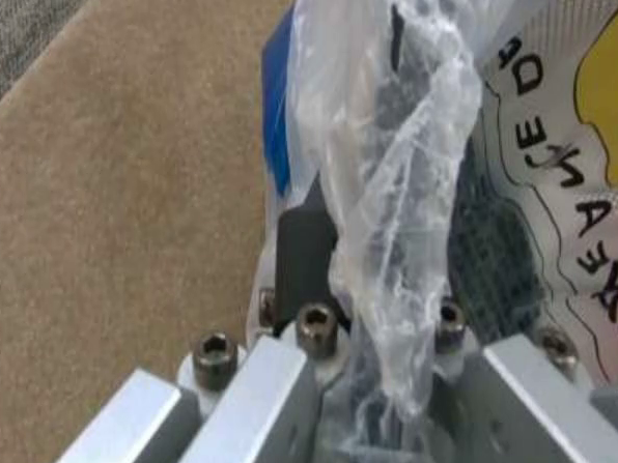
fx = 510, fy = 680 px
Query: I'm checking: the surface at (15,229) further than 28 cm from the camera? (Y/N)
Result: Y
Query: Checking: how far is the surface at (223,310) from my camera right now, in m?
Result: 0.386 m
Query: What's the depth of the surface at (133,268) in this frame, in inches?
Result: 14.8 in
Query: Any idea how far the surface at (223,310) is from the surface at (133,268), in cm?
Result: 7.1 cm
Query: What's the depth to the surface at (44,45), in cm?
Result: 41.2 cm
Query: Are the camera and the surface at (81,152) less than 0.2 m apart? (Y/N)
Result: N
